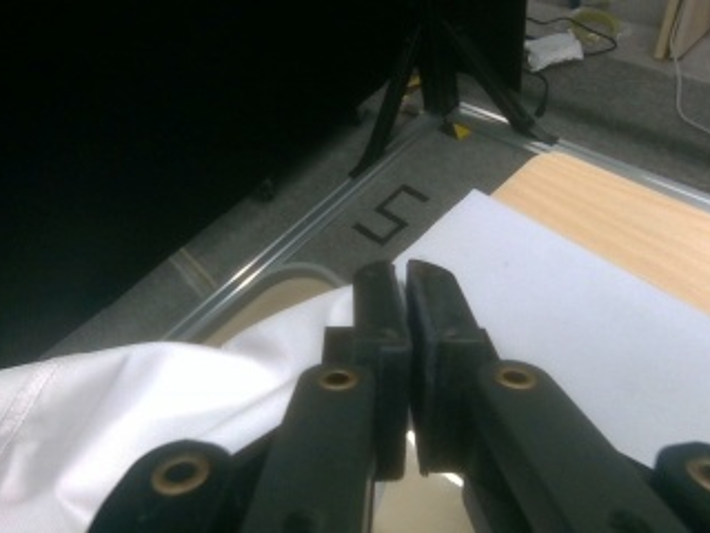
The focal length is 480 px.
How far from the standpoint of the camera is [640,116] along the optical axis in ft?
4.36

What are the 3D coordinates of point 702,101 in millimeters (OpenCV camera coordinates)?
(953, -454, 1309)

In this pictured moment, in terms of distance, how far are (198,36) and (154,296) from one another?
69.1cm

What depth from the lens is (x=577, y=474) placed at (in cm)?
5.2

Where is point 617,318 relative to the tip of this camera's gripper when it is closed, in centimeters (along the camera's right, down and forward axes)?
(16.6, 2.8, 20.6)

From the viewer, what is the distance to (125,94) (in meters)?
0.97

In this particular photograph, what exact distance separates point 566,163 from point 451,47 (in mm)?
1037

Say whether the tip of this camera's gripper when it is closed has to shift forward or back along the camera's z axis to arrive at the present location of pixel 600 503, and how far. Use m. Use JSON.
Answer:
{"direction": "back", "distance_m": 0.064}

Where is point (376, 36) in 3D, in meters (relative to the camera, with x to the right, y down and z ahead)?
(0.061, -0.657, 1.375)

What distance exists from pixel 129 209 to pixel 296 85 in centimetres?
53.0

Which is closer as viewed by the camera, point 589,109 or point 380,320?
point 380,320

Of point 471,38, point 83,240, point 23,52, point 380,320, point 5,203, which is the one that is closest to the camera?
point 380,320

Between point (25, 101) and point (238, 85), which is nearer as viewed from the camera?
point (25, 101)

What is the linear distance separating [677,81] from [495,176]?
0.61 meters

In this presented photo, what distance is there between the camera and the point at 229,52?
3.552 feet

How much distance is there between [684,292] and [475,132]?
1.19 meters

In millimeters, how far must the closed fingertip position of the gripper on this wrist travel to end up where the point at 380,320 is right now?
30

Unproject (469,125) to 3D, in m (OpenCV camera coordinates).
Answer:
(0.346, -0.426, 1.456)

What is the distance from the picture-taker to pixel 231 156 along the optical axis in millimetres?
1255

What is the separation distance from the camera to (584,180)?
0.42 metres

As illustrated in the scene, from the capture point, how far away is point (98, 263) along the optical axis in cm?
113.7

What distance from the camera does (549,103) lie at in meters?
1.45

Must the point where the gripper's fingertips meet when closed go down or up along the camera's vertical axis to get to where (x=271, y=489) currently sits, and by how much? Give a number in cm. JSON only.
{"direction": "down", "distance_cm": 1.7}

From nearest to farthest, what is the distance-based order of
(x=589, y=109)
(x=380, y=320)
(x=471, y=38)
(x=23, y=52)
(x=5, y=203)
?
(x=380, y=320) → (x=23, y=52) → (x=5, y=203) → (x=471, y=38) → (x=589, y=109)

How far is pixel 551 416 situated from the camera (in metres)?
0.06

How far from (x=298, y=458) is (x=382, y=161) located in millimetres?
1460
